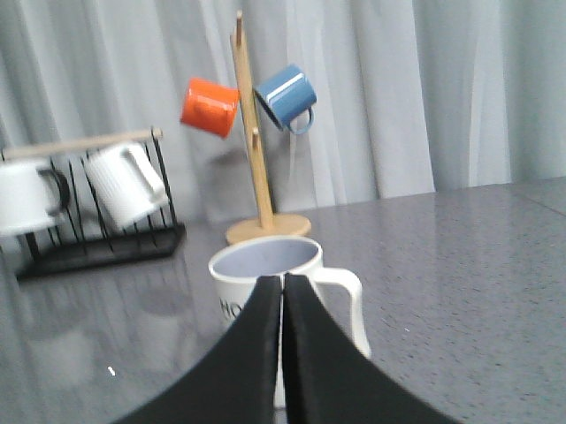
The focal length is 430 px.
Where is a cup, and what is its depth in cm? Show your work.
Pixel: (210, 102)
Opposite edges: (185, 100), (235, 115)
Apparent size = sqrt((235 - 185)**2 + (115 - 100)**2) = 52 px
Actual size ~ 7.0 cm
Depth = focal length * actual size / apparent size = 430 * 7.0 / 52 = 57.9 cm
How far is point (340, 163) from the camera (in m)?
0.775
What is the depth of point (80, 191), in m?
0.757
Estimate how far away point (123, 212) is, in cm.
59.9
